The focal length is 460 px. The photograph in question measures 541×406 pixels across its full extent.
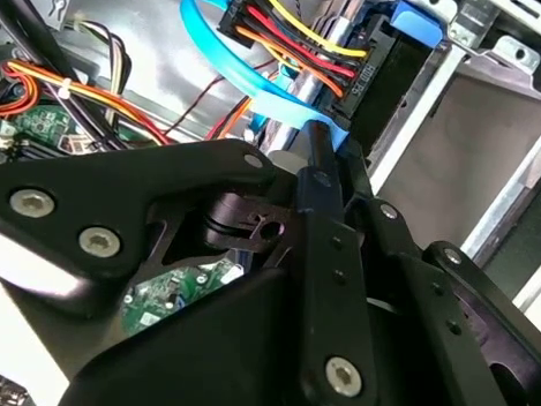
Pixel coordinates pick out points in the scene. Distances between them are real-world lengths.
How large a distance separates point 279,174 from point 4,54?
223mm

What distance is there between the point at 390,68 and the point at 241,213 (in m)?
0.083

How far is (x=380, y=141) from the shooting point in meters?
0.166

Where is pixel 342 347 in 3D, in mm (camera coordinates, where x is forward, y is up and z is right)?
(69, -22, 11)

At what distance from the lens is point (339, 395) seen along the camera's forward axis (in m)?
0.062

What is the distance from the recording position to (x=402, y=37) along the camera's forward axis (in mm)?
152

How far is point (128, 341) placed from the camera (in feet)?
0.221

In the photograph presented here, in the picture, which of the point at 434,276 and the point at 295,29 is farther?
the point at 295,29

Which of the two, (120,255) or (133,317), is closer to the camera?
(120,255)

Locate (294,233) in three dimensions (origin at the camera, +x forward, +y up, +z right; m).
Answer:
(0.099, -0.007, 0.005)

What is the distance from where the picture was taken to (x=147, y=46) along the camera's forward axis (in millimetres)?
299

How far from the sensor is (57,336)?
2.68 inches

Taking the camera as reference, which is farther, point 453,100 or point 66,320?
point 453,100

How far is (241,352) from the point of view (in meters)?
0.071

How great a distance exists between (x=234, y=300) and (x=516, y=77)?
14.0cm

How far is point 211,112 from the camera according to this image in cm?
31.7

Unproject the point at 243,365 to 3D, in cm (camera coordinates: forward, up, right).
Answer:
(6.9, -2.4, -0.4)

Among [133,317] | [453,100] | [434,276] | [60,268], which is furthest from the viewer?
[133,317]

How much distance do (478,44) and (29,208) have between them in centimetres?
14.3

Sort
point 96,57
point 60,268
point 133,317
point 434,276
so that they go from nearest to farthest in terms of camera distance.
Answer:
point 60,268, point 434,276, point 96,57, point 133,317

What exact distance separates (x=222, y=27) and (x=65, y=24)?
147mm

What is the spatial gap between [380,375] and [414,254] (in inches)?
1.63

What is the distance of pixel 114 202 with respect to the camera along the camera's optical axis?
0.262 feet
